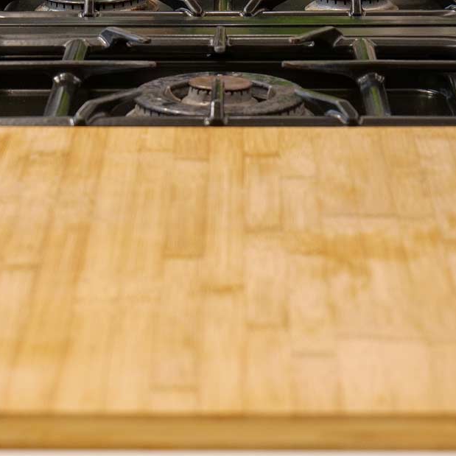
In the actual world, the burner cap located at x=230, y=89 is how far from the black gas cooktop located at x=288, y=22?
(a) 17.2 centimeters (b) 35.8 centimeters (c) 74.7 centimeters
a
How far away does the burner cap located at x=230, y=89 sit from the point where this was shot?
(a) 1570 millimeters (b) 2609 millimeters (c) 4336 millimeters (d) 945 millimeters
a
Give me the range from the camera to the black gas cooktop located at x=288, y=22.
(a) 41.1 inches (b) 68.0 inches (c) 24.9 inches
b
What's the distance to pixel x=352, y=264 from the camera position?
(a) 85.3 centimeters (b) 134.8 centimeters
b
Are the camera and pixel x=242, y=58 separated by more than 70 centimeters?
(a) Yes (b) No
a
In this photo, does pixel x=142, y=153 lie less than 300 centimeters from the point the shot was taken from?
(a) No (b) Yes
b
